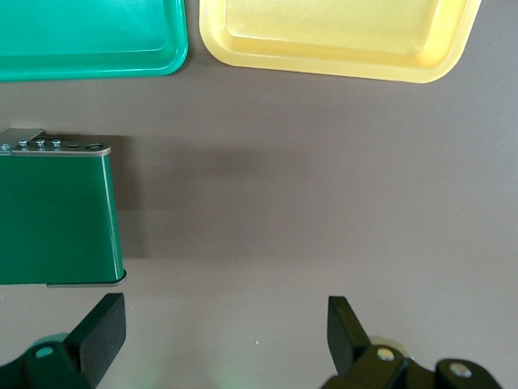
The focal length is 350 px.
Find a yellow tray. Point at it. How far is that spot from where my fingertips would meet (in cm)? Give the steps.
Where the fingertips would meet: at (229, 304), depth: about 16.4 cm
Yellow tray: at (339, 16), depth: about 34.6 cm
Ahead = object depth - fingertip depth = 34.6 - 16.4 = 18.2 cm
Right of the fingertips: about 9.9 cm
Down from the fingertips: about -22.3 cm
Distance = sqrt(ahead^2 + right^2 + down^2) = sqrt(18.2^2 + 9.9^2 + (-22.3)^2) = 30.4 cm
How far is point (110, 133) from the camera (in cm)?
37.8
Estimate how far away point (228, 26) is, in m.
0.34
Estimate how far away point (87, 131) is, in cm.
37.4
